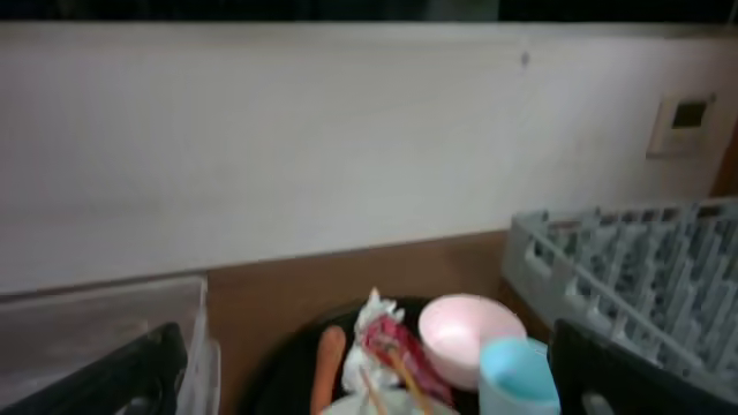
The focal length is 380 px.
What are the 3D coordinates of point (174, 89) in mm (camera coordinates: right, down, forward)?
(-280, -172, 535)

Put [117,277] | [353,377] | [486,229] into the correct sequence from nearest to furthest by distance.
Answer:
1. [353,377]
2. [117,277]
3. [486,229]

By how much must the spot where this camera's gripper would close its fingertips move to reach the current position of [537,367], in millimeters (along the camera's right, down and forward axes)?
(160, 116, 256)

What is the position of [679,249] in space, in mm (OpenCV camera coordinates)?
(527, 69, 629)

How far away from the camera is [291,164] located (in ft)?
2.037

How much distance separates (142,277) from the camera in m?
0.627

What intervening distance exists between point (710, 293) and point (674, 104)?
43.0cm

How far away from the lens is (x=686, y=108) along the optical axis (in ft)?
2.600

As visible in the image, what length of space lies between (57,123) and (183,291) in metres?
0.316

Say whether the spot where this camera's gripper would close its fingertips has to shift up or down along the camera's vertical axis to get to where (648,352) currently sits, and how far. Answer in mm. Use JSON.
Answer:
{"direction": "down", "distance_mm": 107}

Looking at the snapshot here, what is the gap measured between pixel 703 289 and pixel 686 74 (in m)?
0.469

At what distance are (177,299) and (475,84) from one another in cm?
56.5

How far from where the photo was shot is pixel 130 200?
57.6cm

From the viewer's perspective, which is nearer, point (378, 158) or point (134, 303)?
point (134, 303)

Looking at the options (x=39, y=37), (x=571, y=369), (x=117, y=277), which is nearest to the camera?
(x=571, y=369)

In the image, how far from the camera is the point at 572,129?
2.434ft

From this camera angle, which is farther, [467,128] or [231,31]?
[467,128]

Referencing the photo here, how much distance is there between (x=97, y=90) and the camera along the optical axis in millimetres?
511

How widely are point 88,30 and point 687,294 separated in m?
0.920

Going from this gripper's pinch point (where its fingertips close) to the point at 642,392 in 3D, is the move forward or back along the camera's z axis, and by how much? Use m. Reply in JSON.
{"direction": "back", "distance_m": 0.031}

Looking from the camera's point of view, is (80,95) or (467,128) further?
(467,128)

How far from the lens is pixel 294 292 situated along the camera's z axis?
589 mm

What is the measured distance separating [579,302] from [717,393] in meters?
0.167

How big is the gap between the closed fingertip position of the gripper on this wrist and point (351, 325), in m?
0.423

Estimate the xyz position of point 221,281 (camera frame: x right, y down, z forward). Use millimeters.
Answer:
(-243, 120, 616)

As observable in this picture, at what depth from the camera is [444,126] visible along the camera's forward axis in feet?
2.187

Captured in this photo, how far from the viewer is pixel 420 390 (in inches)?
15.39
